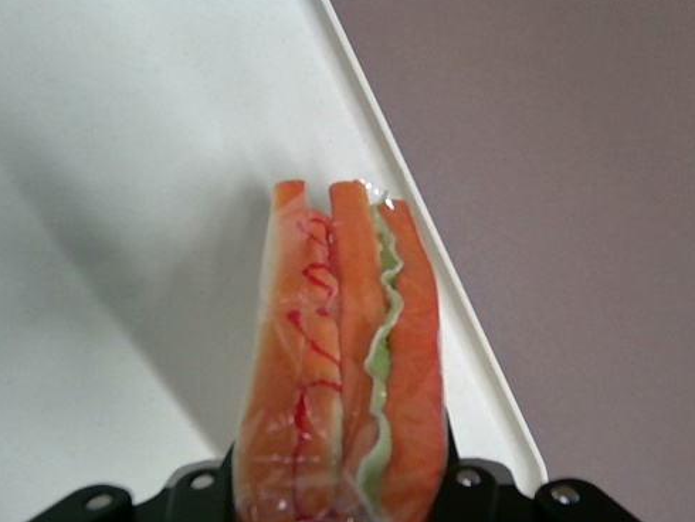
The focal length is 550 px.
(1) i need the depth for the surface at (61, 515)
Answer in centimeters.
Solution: 10.3
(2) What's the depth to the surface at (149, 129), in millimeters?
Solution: 224
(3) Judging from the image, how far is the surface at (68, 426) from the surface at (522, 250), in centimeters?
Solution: 21.4
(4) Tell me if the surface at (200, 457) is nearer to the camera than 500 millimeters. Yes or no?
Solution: yes
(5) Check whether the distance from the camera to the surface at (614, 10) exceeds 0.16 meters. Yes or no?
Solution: yes
